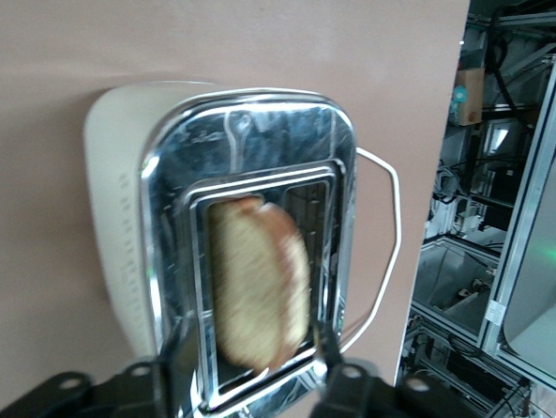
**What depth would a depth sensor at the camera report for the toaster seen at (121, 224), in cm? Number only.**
21.8

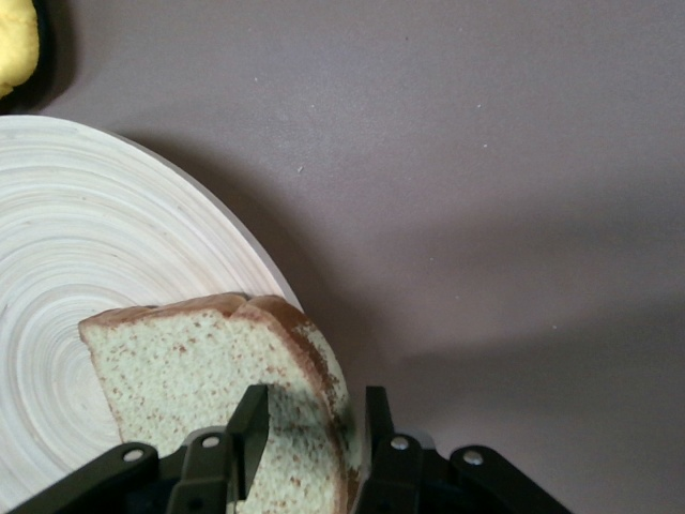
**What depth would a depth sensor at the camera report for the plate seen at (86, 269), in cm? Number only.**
21.6

